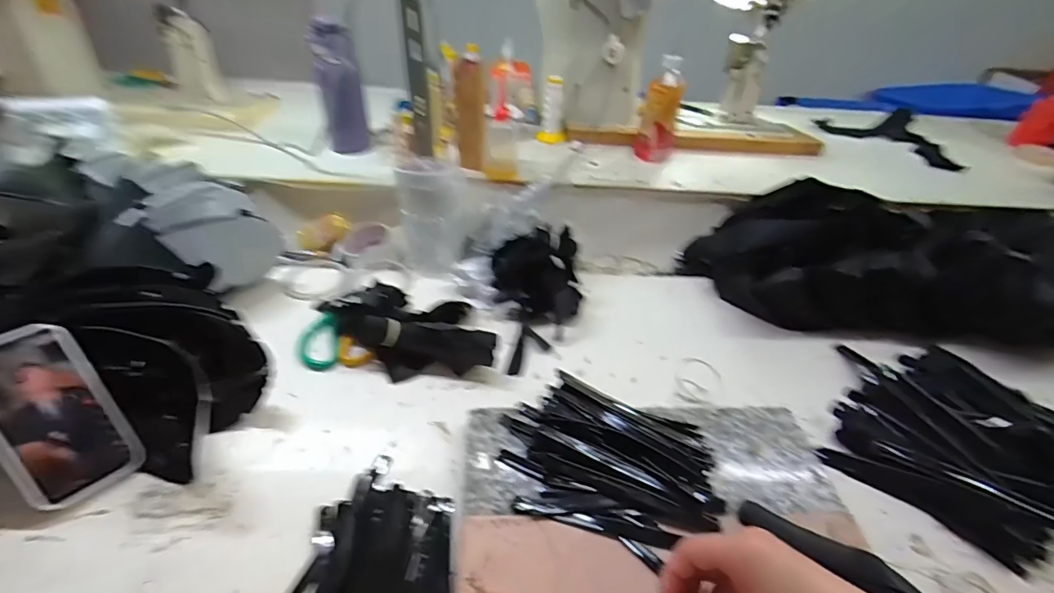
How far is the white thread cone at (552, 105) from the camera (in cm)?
96.6
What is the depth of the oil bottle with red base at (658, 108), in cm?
89.2
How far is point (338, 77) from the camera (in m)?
0.83
